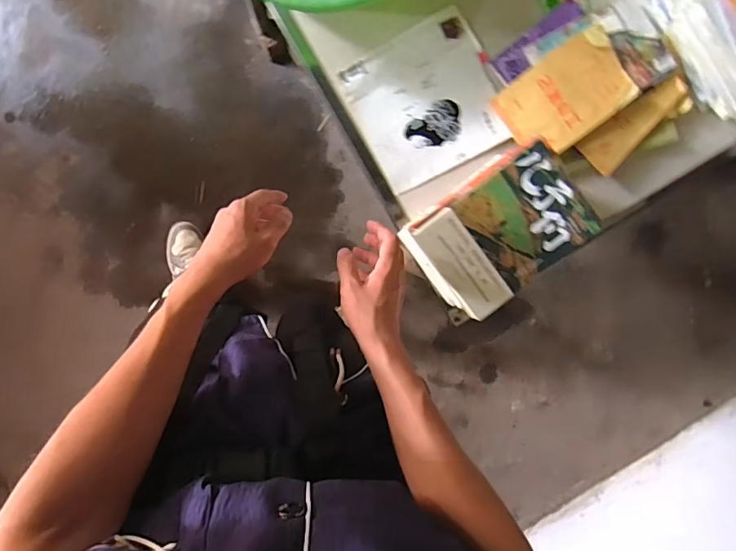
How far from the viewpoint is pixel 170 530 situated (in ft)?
1.02

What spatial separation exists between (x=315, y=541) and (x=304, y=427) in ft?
0.47

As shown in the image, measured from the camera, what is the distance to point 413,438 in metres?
0.42

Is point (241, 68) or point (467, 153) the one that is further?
point (241, 68)

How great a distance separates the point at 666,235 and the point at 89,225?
5.195ft

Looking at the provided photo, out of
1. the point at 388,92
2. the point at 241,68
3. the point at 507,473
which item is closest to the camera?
the point at 388,92

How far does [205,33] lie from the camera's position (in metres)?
1.20

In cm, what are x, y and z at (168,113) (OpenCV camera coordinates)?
(-52.2, -42.4, 122.9)

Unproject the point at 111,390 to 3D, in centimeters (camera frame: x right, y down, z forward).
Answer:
(-19.6, 8.7, 35.8)

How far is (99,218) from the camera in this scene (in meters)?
1.25

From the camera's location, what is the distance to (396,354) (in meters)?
0.45

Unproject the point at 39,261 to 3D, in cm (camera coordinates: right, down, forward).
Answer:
(-87.6, -3.8, 125.2)

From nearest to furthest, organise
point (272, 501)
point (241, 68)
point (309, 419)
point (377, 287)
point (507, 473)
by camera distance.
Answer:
1. point (272, 501)
2. point (309, 419)
3. point (377, 287)
4. point (241, 68)
5. point (507, 473)

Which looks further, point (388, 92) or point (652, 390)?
point (652, 390)

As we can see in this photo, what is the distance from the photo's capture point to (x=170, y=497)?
0.34 meters

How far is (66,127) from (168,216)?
32.4 cm

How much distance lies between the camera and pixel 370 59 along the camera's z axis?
2.276 ft

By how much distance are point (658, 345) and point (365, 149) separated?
1.20 metres

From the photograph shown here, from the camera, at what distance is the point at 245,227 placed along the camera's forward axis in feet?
1.55

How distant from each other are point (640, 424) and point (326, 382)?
53.17 inches

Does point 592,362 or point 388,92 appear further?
point 592,362

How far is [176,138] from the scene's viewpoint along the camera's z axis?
4.079 ft

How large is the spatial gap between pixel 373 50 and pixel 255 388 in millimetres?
518
